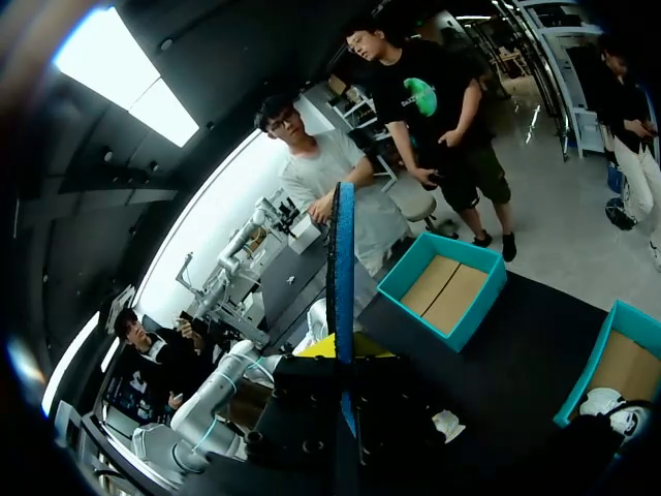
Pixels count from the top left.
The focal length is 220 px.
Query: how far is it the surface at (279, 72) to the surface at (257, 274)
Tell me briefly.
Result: distance from the surface at (279, 72) to the surface at (257, 274) is roughly 4.35m
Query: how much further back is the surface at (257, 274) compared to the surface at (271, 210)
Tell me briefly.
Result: From the camera, the surface at (257, 274) is more distant than the surface at (271, 210) by 2.36m.
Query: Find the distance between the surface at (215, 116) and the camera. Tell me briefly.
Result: Seen from the camera, the surface at (215, 116) lies at a depth of 3.07m.
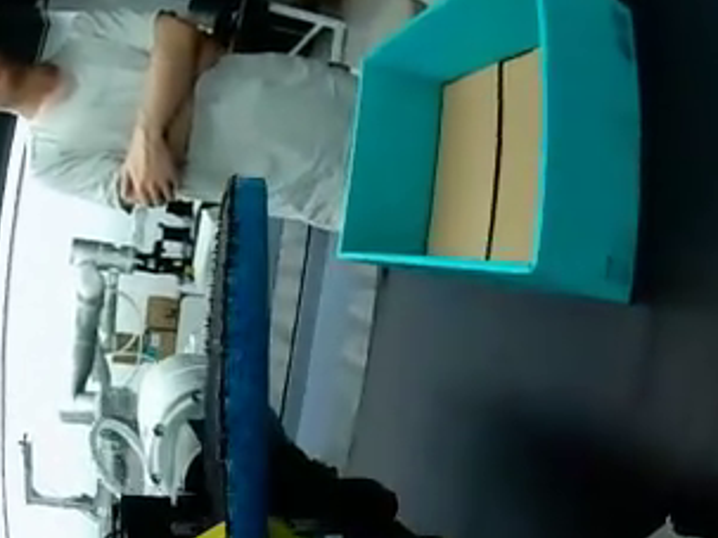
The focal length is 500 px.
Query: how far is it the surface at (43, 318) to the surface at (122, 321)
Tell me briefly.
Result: distance from the surface at (43, 318) to the surface at (122, 321) is roughly 0.79m
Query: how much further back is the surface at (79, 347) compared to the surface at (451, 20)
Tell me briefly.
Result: From the camera, the surface at (79, 347) is more distant than the surface at (451, 20) by 0.83m.
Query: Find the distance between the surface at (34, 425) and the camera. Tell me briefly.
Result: Seen from the camera, the surface at (34, 425) lies at a depth of 3.88m.
